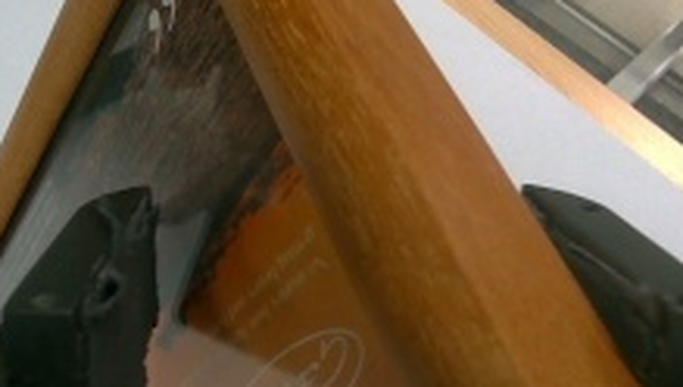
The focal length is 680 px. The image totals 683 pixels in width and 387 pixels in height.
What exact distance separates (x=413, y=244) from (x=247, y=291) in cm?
3.2

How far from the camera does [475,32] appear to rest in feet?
1.24

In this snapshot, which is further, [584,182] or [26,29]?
[584,182]

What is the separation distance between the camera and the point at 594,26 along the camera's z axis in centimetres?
171.8

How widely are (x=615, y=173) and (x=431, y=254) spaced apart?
0.981ft

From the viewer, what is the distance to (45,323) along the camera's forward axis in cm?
6.9

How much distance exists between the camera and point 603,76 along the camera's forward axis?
1621 mm

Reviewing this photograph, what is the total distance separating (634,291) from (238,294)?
51 millimetres

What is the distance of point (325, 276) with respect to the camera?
0.282 ft

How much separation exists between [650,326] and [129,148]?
100mm

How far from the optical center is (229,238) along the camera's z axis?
0.10 meters

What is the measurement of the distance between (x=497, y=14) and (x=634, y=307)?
0.37 meters

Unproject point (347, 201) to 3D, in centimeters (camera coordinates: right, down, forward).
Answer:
(0.0, 0.1, 7.6)

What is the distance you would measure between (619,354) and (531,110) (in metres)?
0.29

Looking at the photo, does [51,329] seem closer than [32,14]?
Yes

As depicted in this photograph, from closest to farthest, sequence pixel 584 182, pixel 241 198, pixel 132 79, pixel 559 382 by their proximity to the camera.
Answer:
pixel 559 382 → pixel 241 198 → pixel 132 79 → pixel 584 182

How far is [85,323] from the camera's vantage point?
0.232ft

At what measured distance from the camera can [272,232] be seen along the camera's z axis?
9.2 cm

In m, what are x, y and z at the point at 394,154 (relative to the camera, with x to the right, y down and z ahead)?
(0.006, -0.004, 0.076)

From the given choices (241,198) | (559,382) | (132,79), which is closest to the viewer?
(559,382)

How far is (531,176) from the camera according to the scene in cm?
32.4

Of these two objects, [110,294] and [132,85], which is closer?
[110,294]

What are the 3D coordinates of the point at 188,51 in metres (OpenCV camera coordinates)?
(-0.026, -0.024, 0.112)
